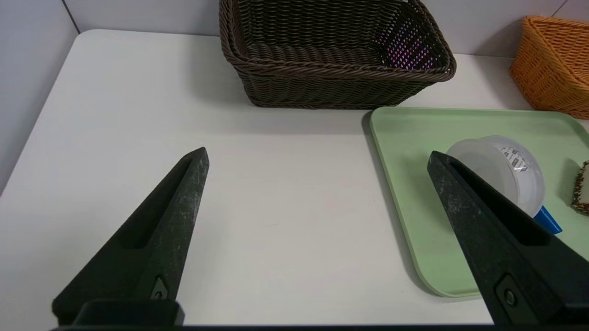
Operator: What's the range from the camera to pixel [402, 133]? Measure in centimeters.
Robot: Depth: 43.5 cm.
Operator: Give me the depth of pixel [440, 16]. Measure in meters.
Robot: I'd say 0.512 m.
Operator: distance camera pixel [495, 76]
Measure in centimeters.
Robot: 56.5 cm or so.
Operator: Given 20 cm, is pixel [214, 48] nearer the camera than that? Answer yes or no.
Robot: No.
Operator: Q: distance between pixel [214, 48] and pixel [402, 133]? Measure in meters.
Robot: The distance is about 0.326 m.
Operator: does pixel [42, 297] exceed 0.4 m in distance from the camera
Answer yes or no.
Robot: No.
